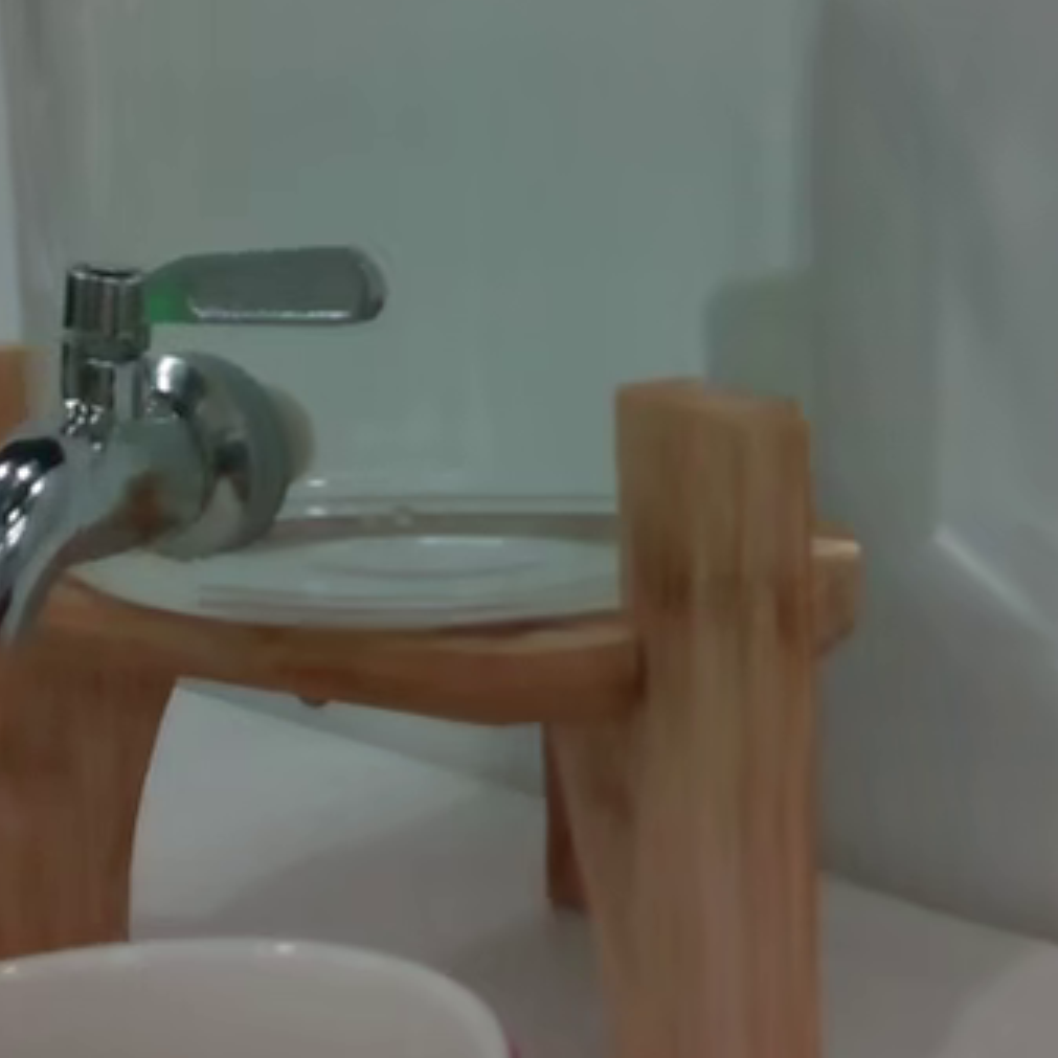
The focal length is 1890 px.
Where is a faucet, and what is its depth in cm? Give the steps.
Pixel: (164, 453)
Opposite edges: (60, 399), (282, 503)
Size in the image = sqrt((282 - 60)^2 + (503 - 399)^2) = 245 px
Actual size ≈ 4.1 cm
Distance from the camera = focal length * actual size / size in the image = 1890 * 4.1 / 245 = 31.6 cm
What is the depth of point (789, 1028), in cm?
30.4
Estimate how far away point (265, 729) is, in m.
0.615
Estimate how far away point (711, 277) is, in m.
0.327
